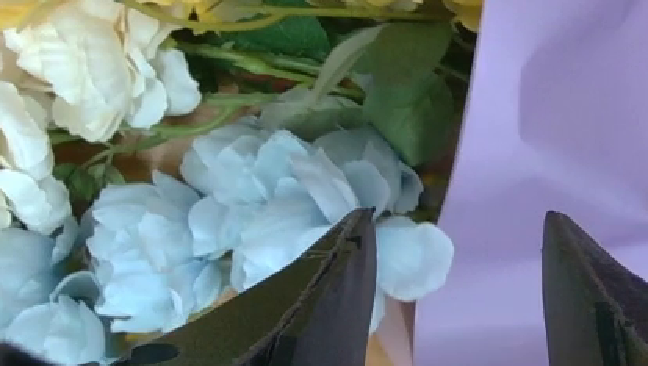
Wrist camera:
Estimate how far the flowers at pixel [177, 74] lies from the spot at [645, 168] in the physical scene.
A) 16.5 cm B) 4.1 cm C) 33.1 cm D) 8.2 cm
A) 16.5 cm
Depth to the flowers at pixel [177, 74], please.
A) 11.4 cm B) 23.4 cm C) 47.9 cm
B) 23.4 cm
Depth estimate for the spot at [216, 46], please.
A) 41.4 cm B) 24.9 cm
B) 24.9 cm
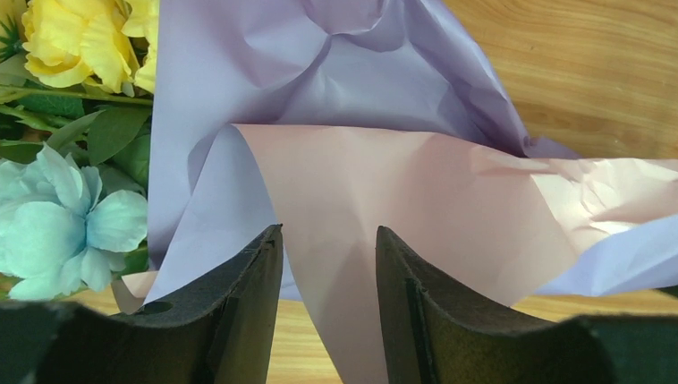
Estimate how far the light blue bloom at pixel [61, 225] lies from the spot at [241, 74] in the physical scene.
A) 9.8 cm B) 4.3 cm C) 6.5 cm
A) 9.8 cm
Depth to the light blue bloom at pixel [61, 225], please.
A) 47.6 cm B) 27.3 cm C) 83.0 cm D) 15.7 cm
D) 15.7 cm
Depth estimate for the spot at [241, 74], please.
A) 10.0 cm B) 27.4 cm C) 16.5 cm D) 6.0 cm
C) 16.5 cm
